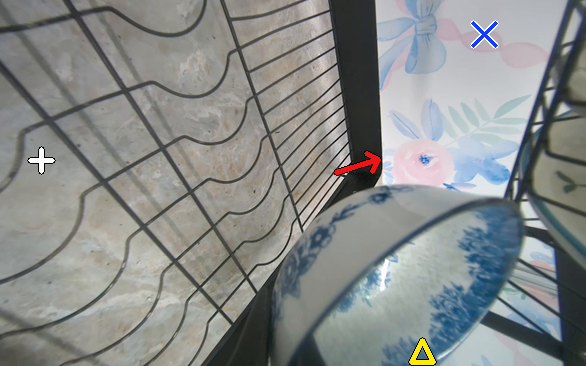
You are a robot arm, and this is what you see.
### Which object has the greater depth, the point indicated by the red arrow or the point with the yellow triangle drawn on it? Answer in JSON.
{"result": "point indicated by the red arrow"}

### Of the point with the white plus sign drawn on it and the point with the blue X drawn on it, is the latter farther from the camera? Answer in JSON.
{"result": true}

